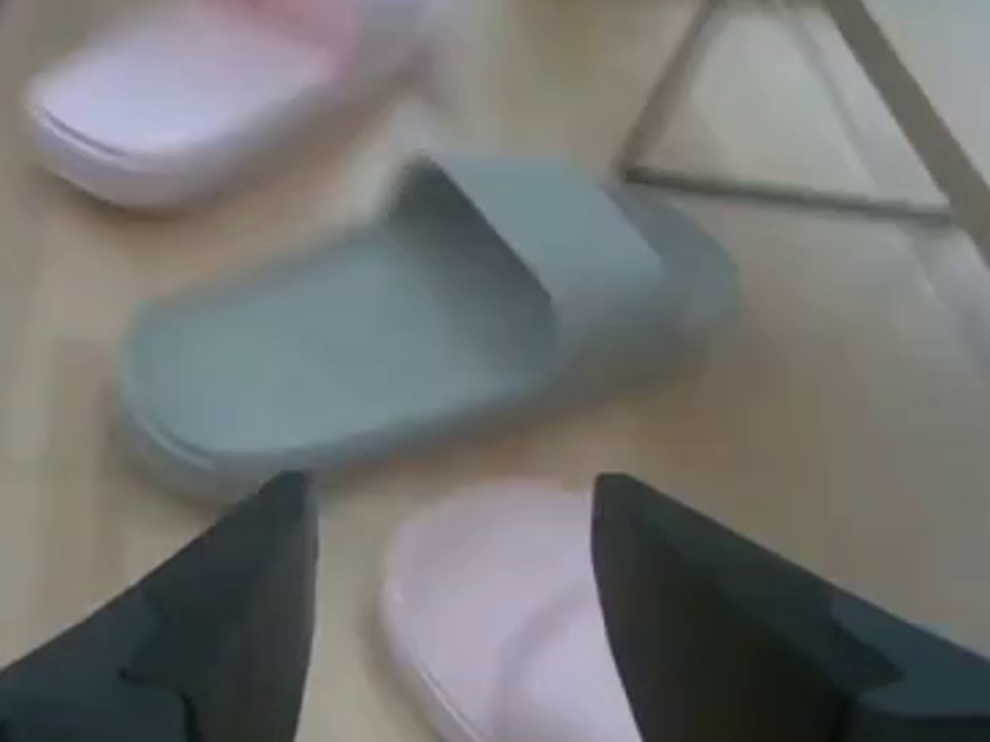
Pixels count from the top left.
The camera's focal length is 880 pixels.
> Going to the pink slide @ (300, 20) after the grey-green slide @ (530, 284), would the gripper head left or right? Return JSON.
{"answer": "left"}
> From the camera's view, which side of the grey-green slide @ (530, 284) should I push, right or left, to slide it toward the pink slide @ (300, 20)? Return JSON.
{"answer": "right"}
> If objects in the photo were listed from top to bottom, which of the grey-green slide @ (530, 284) or the pink slide @ (300, 20) would come later? Return JSON.
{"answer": "the grey-green slide"}
